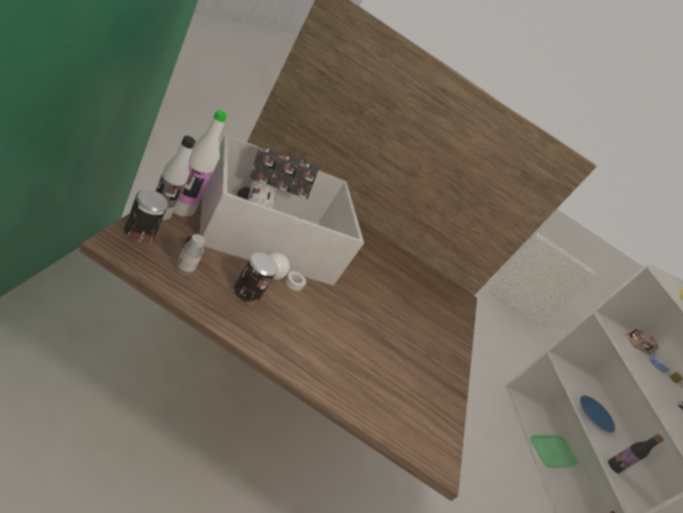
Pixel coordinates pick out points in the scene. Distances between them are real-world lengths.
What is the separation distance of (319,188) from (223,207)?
1.411ft

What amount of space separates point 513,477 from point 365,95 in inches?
67.94

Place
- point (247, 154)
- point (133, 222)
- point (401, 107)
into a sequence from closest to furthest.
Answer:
point (133, 222) → point (247, 154) → point (401, 107)

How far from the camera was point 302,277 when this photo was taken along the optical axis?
142.5cm

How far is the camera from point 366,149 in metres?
1.836

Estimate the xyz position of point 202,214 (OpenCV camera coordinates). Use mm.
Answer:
(-377, -114, 1409)

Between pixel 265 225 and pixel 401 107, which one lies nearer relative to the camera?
pixel 265 225

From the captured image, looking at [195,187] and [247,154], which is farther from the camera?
[247,154]

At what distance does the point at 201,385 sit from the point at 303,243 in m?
0.761

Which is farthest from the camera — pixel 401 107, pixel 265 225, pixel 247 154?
pixel 401 107

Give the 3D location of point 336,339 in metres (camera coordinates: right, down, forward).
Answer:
(-0.012, 0.212, 1.343)

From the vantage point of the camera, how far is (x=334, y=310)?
142.3 centimetres

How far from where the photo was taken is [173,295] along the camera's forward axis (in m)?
1.165

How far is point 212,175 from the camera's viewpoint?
1442 millimetres

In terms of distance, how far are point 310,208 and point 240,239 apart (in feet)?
1.251

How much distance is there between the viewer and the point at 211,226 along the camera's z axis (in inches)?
51.27

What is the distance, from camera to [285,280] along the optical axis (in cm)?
140.7

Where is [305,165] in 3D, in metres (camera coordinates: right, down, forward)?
(-0.100, -0.251, 1.445)

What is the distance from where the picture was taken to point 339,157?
6.155ft

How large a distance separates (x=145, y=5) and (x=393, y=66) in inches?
29.91

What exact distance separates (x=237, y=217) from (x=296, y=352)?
0.363 metres

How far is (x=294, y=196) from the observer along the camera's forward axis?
1.633 metres
